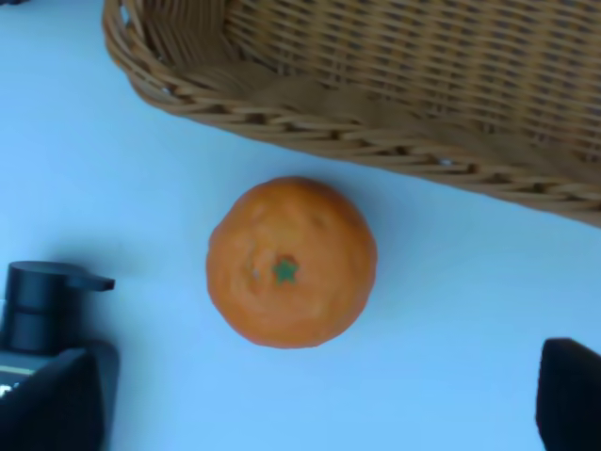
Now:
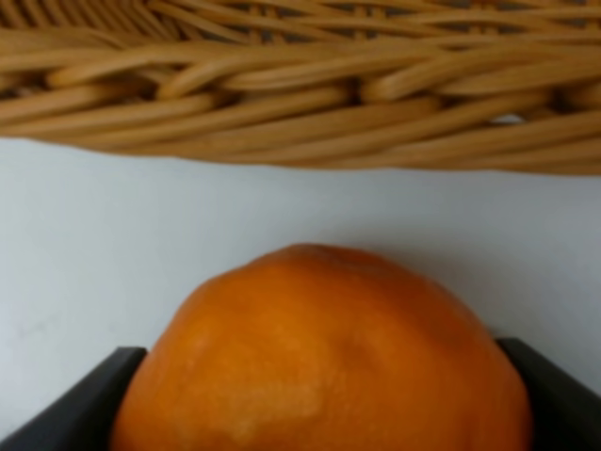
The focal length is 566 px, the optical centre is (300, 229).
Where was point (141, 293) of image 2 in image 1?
[167, 176]
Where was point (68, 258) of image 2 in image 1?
[125, 152]
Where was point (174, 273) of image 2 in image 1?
[186, 168]
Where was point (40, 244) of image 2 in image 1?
[108, 141]
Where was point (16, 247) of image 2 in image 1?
[93, 141]
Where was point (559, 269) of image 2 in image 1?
[382, 190]
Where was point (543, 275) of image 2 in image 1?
[374, 191]
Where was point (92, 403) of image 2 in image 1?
on the gripper
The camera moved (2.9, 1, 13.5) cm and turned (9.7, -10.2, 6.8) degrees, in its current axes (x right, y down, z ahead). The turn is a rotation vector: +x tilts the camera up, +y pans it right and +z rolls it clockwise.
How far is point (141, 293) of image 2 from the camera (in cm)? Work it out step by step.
In image 1: (167, 176)
Lens distortion: small
With the camera's turn undone = (167, 176) rotated by (-9.7, 10.2, -6.8) degrees = (271, 282)
Parallax in x = 271 - 141 = 130 px
Pixels from centre = 271 - 300 = -29 px
Depth = (focal length * move right - pixels from centre * move ahead) / parallax = (566 * 2.9 - (-29) * 13.5) / 130 = (1641.4 - (-391.5)) / 130 = 2032.9 / 130 = 15.6 cm
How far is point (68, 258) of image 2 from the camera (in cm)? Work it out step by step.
In image 1: (125, 152)
Lens distortion: small
With the camera's turn undone = (125, 152) rotated by (-9.7, 10.2, -6.8) degrees = (229, 264)
Parallax in x = 229 - 68 = 161 px
Pixels from centre = 229 - 300 = -71 px
Depth = (focal length * move right - pixels from centre * move ahead) / parallax = (566 * 2.9 - (-71) * 13.5) / 161 = (1641.4 - (-958.5)) / 161 = 2599.9 / 161 = 16.1 cm
